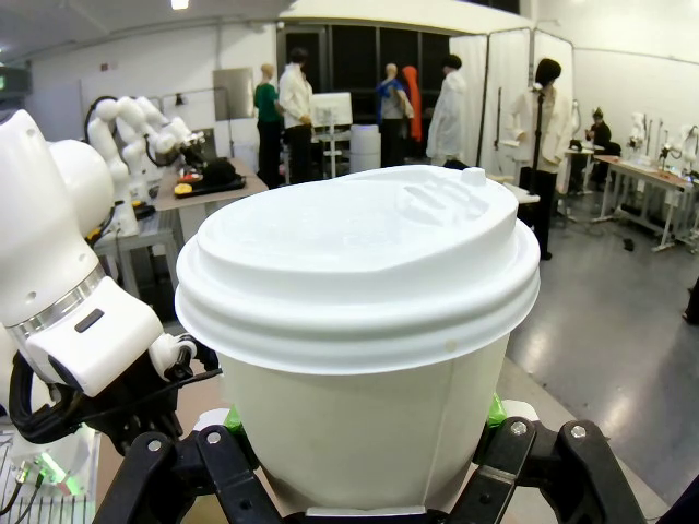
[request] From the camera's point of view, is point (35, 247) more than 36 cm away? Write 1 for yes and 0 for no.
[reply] 0
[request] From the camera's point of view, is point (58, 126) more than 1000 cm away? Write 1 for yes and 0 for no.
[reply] 0
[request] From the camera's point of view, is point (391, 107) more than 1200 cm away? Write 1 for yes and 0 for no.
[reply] 0
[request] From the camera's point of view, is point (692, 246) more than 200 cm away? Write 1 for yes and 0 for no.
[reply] 1
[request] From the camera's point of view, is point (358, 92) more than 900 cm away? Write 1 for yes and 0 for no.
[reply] 0
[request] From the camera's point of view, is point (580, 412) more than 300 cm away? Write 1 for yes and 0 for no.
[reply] 0
